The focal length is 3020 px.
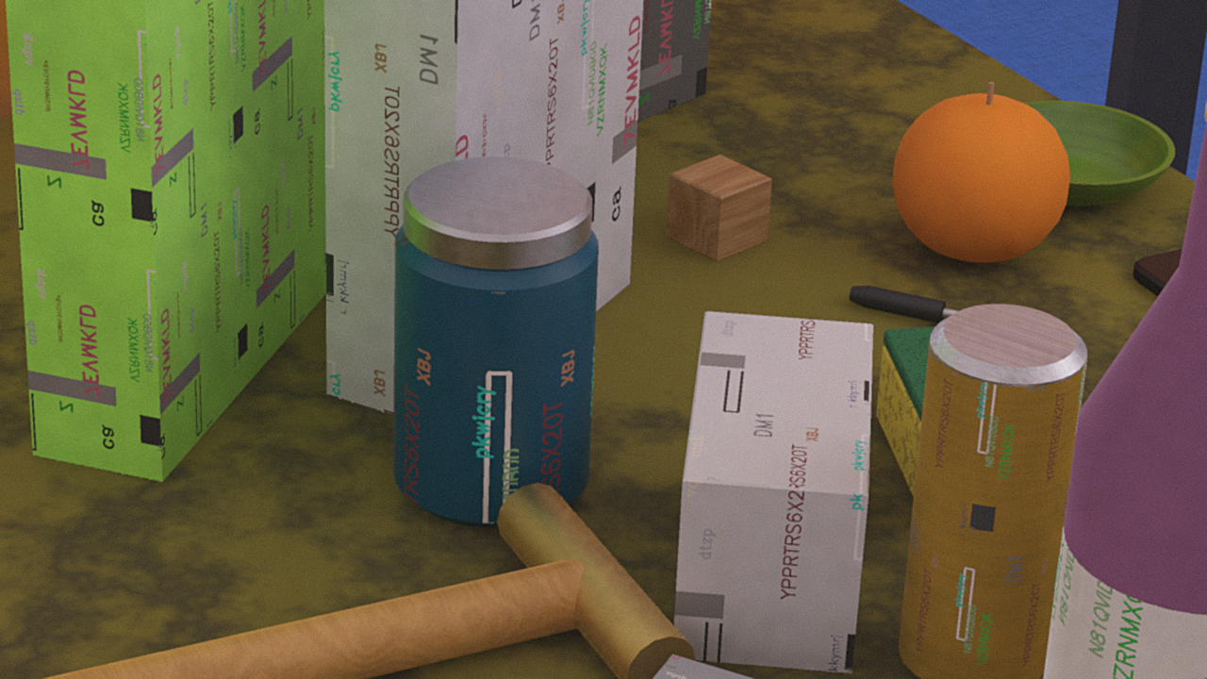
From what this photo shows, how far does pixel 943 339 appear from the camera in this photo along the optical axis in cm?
101.7

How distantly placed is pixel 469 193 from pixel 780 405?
140mm

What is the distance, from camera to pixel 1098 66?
3.962 m

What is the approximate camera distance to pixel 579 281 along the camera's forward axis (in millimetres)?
1112

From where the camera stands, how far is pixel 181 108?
3.686 feet

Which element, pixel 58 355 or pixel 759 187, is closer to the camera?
pixel 58 355

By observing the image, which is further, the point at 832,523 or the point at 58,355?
the point at 58,355

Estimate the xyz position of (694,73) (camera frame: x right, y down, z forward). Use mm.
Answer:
(45, -132, 1503)

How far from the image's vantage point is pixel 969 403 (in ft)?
3.303

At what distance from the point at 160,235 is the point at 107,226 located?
0.066 ft

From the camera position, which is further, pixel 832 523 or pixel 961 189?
pixel 961 189

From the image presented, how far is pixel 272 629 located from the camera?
1041 mm

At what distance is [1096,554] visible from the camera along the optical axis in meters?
0.856

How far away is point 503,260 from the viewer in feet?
3.587

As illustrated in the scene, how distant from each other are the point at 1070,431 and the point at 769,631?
13.2 centimetres

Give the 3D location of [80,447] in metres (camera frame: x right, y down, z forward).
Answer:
(-0.203, 0.042, 1.175)

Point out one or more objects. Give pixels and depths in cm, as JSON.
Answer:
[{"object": "jar", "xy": [493, 336], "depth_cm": 110.5}, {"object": "block", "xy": [719, 207], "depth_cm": 134.1}]

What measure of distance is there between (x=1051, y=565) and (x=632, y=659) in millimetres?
149
